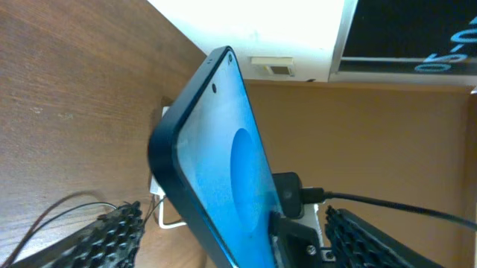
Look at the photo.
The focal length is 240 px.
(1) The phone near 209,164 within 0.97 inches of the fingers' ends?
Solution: No
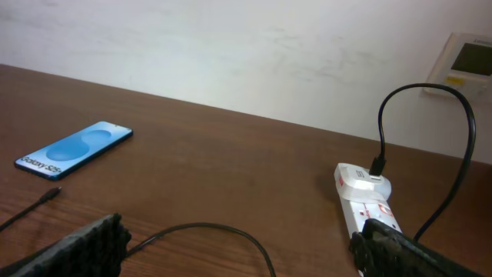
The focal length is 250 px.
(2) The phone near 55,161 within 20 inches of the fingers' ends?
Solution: Yes
